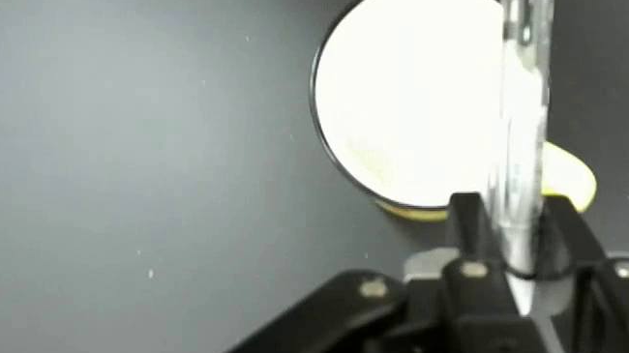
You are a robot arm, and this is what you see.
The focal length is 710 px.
<question>The pen seen at (527,13) — depth?</question>
<answer>Around 138 millimetres</answer>
<question>The point at (514,110) — depth?</question>
<answer>Around 146 millimetres</answer>
<question>The point at (381,99) — depth?</question>
<answer>Around 277 millimetres</answer>
<question>The point at (532,224) — depth?</question>
<answer>Around 155 millimetres</answer>
<question>The point at (72,294) — depth?</question>
<answer>Around 374 millimetres</answer>
<question>The point at (403,73) — depth?</question>
<answer>Around 277 millimetres</answer>
<question>Please tell me the depth of the point at (10,49) as seen from the camera.</question>
<answer>Around 400 millimetres</answer>
<question>What's the distance from my viewpoint to the point at (5,34)?</question>
<answer>Around 402 millimetres</answer>
